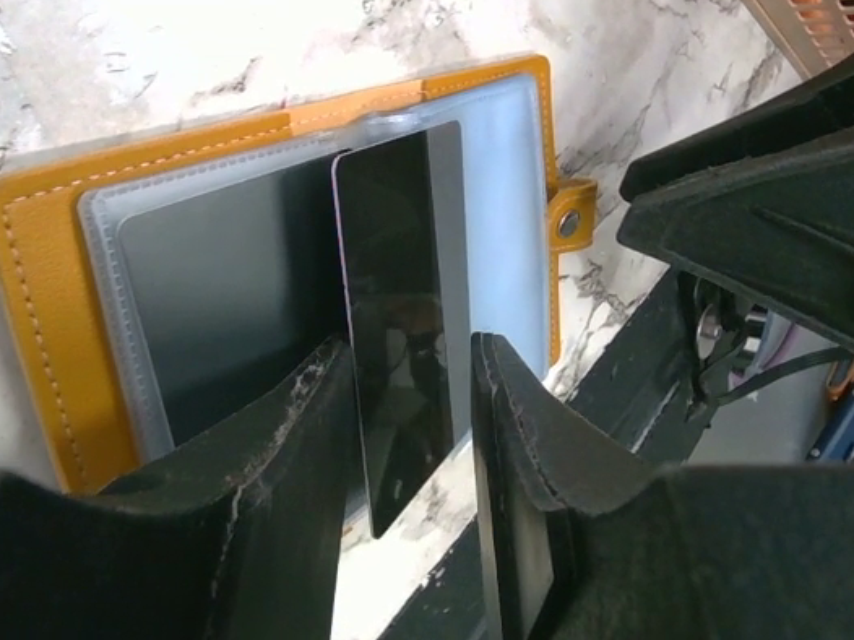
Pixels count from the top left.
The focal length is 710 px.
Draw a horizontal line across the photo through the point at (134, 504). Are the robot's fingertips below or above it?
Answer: In the photo, the robot's fingertips are above the point at (134, 504).
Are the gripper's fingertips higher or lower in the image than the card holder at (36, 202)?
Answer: In the image, the gripper's fingertips appear lower than the card holder at (36, 202).
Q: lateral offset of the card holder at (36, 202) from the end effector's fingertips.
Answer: Looks like 5.7 centimetres left.
